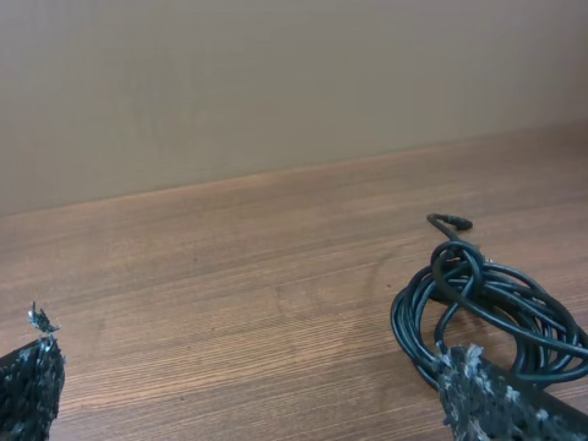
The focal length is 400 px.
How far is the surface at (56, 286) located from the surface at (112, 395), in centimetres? 17.7cm
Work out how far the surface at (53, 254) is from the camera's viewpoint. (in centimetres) 45.9cm
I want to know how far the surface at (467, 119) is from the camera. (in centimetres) 68.0cm
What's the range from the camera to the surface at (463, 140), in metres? 0.691m
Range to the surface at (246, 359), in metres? 0.311m
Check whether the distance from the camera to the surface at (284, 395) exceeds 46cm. no
